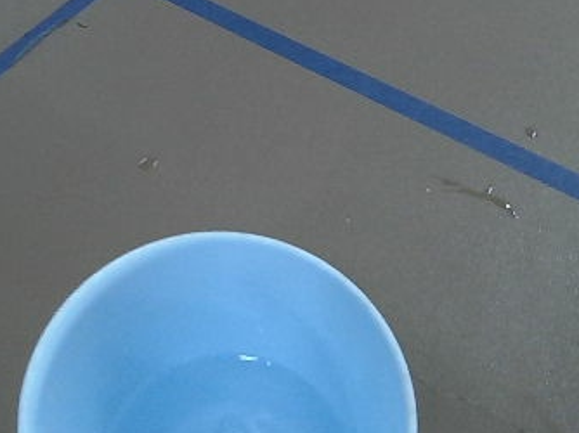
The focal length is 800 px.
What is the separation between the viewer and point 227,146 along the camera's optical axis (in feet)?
0.977

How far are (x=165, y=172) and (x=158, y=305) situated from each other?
0.111m

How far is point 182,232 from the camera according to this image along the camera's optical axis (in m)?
0.277

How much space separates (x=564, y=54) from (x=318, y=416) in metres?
0.189

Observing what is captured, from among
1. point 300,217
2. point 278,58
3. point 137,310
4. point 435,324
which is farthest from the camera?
point 278,58

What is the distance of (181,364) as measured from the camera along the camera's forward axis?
0.685 ft

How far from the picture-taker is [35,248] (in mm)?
273

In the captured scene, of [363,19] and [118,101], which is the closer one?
[118,101]

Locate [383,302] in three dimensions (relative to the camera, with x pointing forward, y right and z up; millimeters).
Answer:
(263, 30, -27)

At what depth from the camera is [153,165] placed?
0.961 feet

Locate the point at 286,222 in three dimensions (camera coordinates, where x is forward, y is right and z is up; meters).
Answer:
(0.279, -0.001, -0.002)

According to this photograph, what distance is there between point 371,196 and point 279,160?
36mm

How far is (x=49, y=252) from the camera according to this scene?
272mm

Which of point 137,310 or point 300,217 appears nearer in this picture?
point 137,310

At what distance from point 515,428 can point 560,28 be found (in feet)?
0.555

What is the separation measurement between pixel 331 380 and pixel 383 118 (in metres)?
0.134

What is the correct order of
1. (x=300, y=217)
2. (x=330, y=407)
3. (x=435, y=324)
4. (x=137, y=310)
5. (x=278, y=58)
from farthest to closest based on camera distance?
(x=278, y=58) > (x=300, y=217) > (x=435, y=324) > (x=330, y=407) > (x=137, y=310)

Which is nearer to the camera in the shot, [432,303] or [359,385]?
[359,385]

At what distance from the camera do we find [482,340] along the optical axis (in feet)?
0.839

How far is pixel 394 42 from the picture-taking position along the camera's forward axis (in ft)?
1.077

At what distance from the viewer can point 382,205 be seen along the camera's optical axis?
28.4cm

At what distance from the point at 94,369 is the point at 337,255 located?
0.361ft

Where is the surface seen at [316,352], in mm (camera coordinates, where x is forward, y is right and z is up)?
(195, 6, -32)
